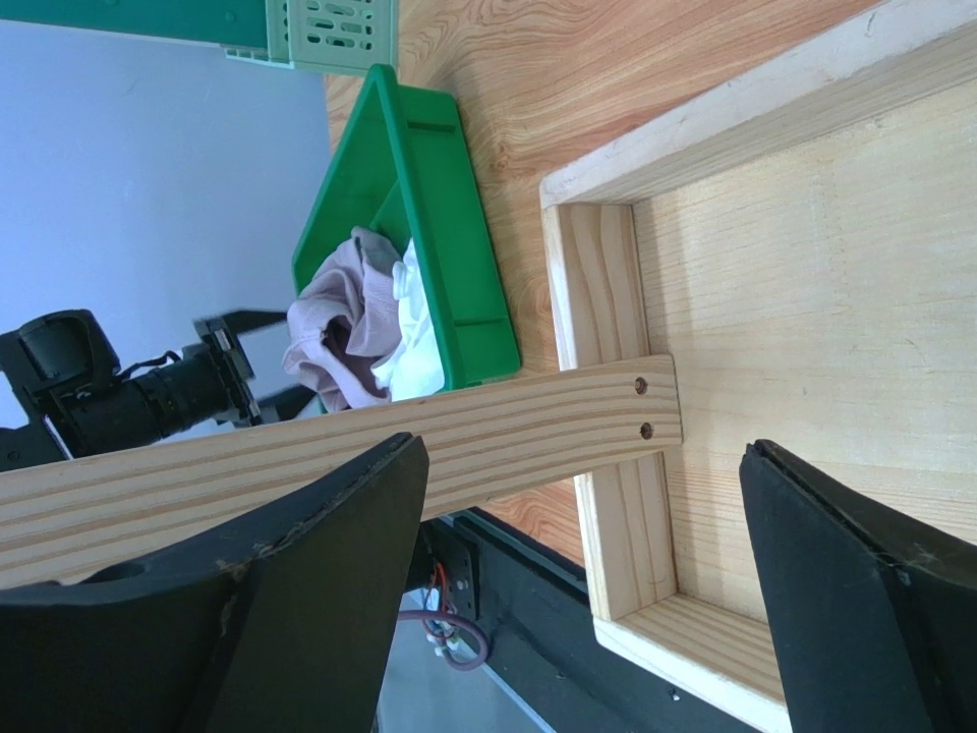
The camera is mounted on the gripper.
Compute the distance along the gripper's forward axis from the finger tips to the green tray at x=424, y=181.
That'd be 30.0 cm.

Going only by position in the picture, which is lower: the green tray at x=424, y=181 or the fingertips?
The fingertips are lower in the picture.

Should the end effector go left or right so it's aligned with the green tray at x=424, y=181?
Hmm, left.

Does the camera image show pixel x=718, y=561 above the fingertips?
No.

